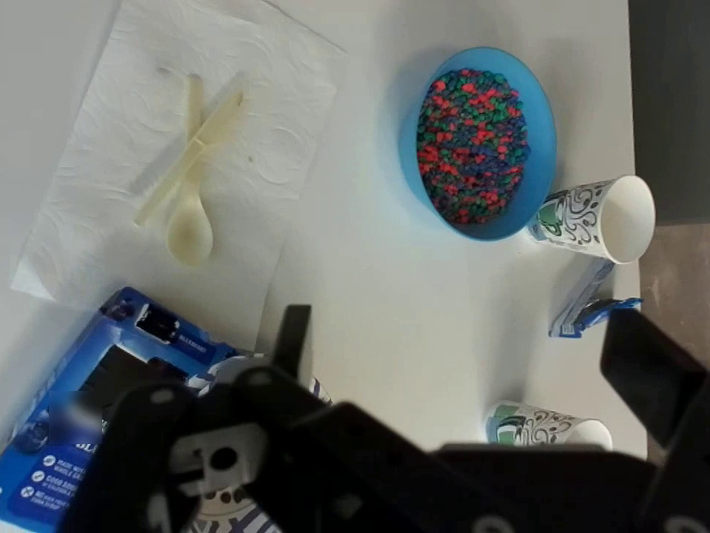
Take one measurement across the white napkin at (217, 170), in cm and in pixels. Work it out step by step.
Real size ≈ 17.8 cm
Edges: (74, 124), (297, 196)
Size in the image = √((297 − 74)² + (196 − 124)²) = 234 px
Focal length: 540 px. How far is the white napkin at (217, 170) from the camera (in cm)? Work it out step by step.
Distance = focal length × real size / size in the image = 540 × 17.8 / 234 = 41.1 cm
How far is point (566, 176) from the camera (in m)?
0.651
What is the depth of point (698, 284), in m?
2.231
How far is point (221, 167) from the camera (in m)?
0.442
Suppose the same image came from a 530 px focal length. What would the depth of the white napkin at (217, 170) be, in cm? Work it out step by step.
Distance = focal length × real size / size in the image = 530 × 17.8 / 234 = 40.3 cm
